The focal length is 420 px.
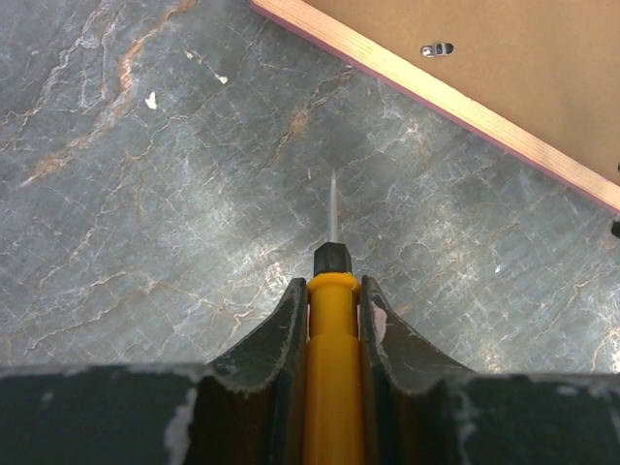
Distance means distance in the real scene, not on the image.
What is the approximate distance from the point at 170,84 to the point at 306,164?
4.02 inches

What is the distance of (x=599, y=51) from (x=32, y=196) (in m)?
0.412

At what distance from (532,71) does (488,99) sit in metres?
0.039

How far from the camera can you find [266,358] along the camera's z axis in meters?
0.080

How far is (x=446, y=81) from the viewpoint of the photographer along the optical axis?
288mm

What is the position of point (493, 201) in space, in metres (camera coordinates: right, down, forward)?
(0.146, -0.025, 0.321)

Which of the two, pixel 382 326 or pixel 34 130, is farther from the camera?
pixel 34 130

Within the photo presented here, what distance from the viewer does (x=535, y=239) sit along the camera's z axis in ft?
1.095

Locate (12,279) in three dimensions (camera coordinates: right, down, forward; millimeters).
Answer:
(-202, 32, 298)

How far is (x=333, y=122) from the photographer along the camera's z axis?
0.967 feet

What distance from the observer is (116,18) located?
0.874 ft

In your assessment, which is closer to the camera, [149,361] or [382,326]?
[382,326]

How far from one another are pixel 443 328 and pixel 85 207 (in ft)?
0.936

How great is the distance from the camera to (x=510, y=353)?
35.9cm

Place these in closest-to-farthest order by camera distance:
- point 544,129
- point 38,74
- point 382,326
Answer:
point 382,326 < point 38,74 < point 544,129

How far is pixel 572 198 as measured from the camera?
32.8 cm

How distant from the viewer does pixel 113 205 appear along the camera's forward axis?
0.963 ft
